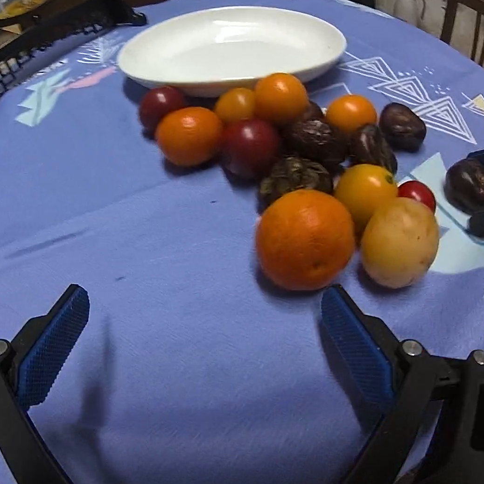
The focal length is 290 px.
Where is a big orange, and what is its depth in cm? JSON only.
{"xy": [305, 240], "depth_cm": 10.6}
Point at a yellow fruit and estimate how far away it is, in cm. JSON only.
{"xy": [400, 242], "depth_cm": 9.9}
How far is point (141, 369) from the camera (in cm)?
11.9
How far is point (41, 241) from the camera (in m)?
0.179
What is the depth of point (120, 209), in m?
0.185
